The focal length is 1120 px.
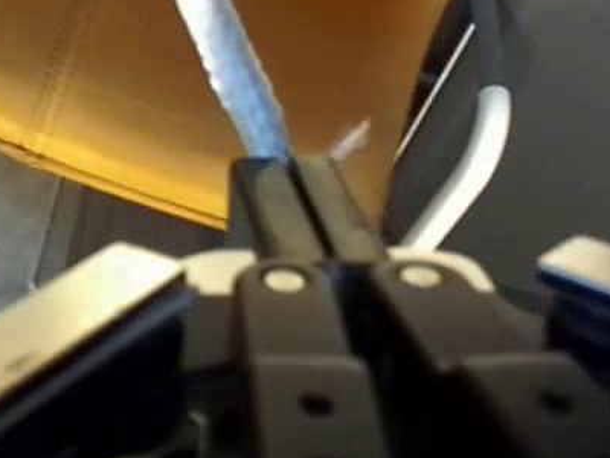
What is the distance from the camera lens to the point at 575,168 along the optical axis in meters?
1.31

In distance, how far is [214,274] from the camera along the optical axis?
13.5 cm

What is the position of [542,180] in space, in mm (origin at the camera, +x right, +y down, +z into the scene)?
(260, -57, 1327)

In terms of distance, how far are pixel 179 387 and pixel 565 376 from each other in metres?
0.04

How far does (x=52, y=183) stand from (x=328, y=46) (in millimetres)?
175

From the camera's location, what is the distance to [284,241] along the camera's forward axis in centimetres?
14.3

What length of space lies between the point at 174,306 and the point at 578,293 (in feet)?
0.14

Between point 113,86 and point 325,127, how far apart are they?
0.12 meters

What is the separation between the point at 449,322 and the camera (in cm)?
12.4

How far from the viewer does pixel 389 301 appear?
12.9cm

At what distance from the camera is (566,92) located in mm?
1228

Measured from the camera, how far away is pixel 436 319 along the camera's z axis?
125 mm

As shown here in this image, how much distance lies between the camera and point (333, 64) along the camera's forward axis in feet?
2.03

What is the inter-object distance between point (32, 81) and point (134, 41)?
0.202 ft

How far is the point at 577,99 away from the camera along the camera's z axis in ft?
4.06

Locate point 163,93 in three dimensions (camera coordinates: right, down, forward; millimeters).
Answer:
(-72, -69, 571)

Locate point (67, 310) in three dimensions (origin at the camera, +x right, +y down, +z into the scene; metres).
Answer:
(-0.025, 0.009, 0.117)
